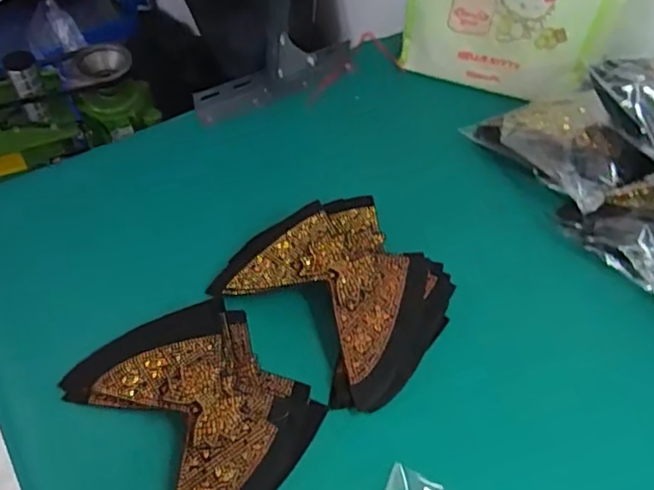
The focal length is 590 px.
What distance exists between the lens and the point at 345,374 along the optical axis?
0.582 m

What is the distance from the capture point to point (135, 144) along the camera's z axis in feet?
2.629

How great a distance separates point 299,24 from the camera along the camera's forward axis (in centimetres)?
144.4

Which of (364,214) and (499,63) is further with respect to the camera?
(499,63)

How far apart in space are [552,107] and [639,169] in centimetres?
12.6

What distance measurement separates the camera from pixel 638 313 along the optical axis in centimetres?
73.4

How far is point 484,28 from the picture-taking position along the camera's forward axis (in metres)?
0.812

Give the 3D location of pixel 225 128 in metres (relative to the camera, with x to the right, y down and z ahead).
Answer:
(-0.144, -0.163, 0.839)

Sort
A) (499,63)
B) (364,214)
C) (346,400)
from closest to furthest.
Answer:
(346,400)
(364,214)
(499,63)

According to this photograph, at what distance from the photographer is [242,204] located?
0.894 metres

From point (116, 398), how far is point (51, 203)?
1.178 ft

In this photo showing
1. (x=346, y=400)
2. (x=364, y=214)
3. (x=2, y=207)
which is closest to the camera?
(x=346, y=400)

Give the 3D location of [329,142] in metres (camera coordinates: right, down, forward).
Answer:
(0.001, -0.149, 0.888)

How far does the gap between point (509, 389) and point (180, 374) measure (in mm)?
456

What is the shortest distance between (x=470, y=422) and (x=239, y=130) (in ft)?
1.684

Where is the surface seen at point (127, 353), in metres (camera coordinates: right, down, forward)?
(-0.203, 0.111, 0.581)

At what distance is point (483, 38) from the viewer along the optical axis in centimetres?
82.2

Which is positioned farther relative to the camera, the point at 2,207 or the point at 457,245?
the point at 457,245

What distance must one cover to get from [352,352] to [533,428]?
33.0 cm

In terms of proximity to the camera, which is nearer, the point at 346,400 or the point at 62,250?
the point at 346,400

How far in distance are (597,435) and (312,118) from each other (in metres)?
0.558

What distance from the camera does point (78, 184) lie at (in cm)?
79.6

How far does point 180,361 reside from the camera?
56.0 centimetres
